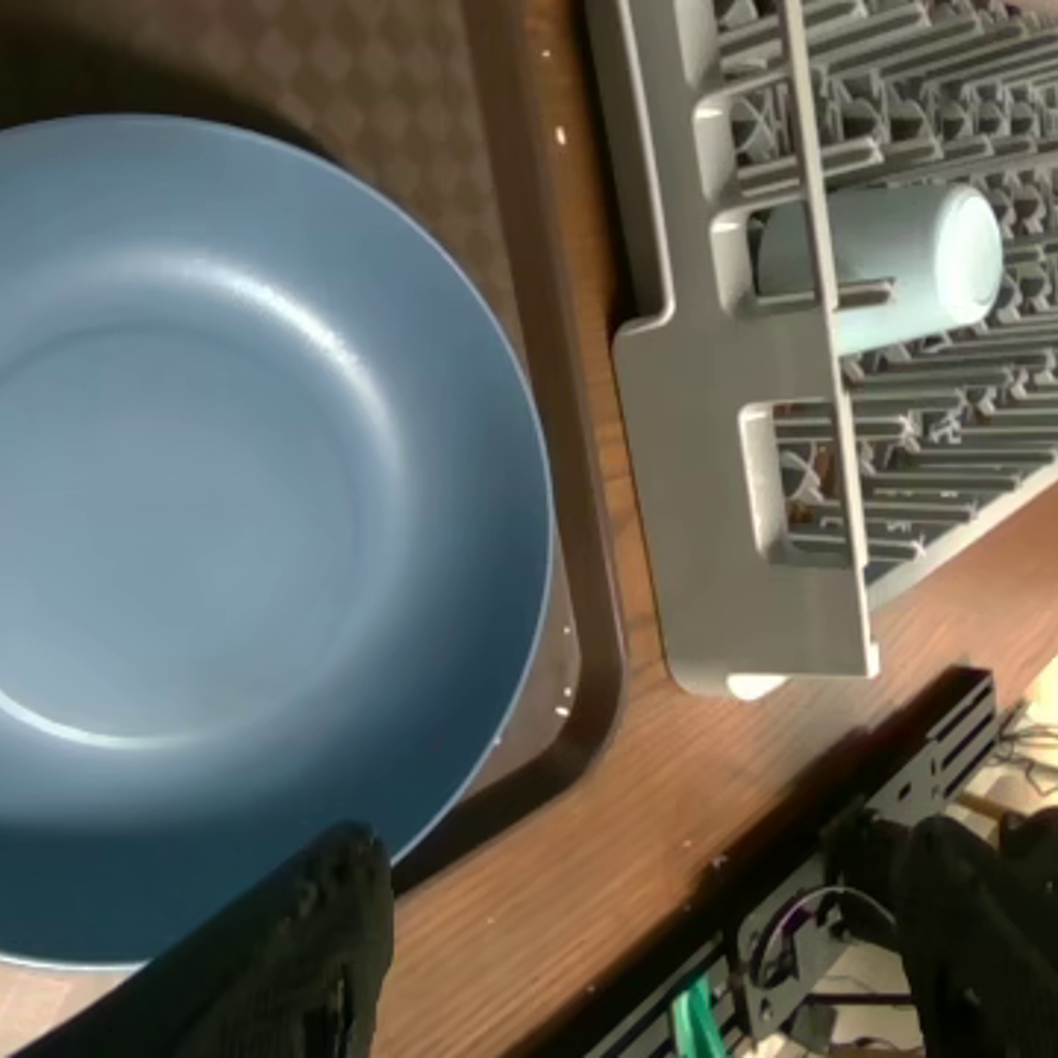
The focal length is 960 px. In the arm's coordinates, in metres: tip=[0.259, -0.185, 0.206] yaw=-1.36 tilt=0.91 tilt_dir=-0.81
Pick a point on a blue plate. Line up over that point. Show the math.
Blue plate: pixel (101, 530)
Spot straight below the gripper: (10, 639)
Error right in the picture ~ 0.021 m
Error up in the picture ~ 0.027 m
Picture right, in the arm's axes = (cos(yaw), sin(yaw)) = (cos(-1.36), sin(-1.36)) = (0.209, -0.978)
Picture up, in the arm's axes = (-sin(yaw), cos(yaw)) = (0.978, 0.209)
Move = error right * picture right + error up * picture up = 0.021 * (0.209, -0.978) + 0.027 * (0.978, 0.209) = (0.031, -0.015) m
New position = tip + move = (0.259, -0.185) + (0.031, -0.015) = (0.290, -0.200) m
Distance to move = sqrt(0.031**2 + (-0.015)**2) = 0.034 m
Already lined up (within 0.02 m)? 0.034 >= 0.02, so no
